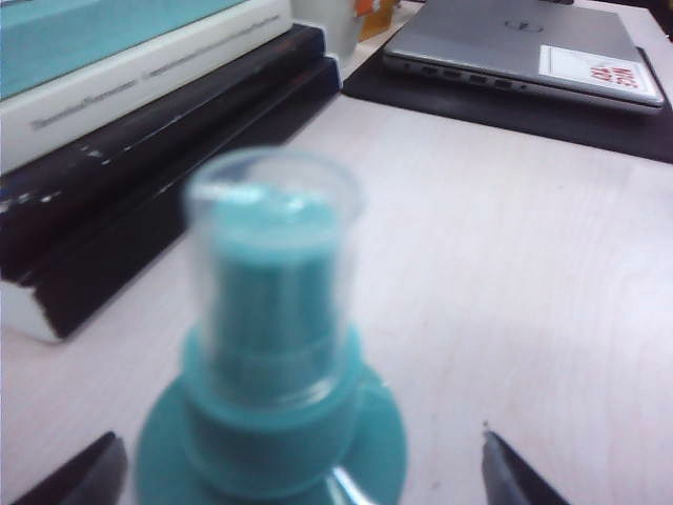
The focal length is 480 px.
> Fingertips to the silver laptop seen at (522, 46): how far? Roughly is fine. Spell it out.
Eighteen inches.
